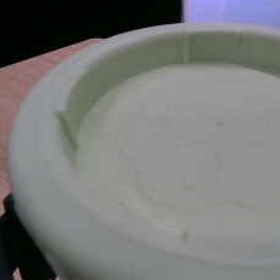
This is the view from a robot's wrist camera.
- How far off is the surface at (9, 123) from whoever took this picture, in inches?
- Approx. 15.5 in
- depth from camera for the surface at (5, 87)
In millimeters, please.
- Approx. 482 mm
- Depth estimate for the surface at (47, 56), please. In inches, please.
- Approx. 23.2 in
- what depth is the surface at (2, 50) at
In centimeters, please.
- Approx. 105.2 cm
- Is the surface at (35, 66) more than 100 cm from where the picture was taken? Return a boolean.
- False
